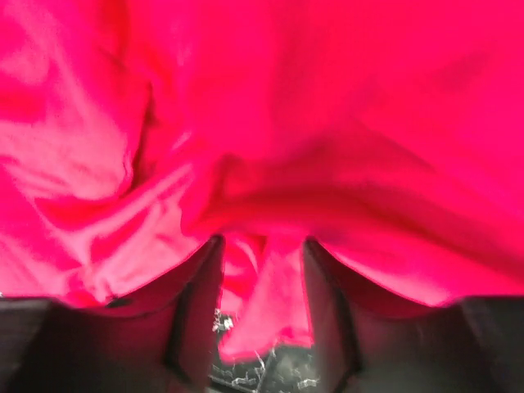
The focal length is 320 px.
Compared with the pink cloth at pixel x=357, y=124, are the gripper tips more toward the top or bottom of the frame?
The gripper tips are closer to the bottom edge than the pink cloth at pixel x=357, y=124.
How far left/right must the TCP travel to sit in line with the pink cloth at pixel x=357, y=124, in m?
For the pink cloth at pixel x=357, y=124: 0.038 m right.
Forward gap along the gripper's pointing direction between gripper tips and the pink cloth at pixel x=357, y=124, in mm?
About 21 mm.
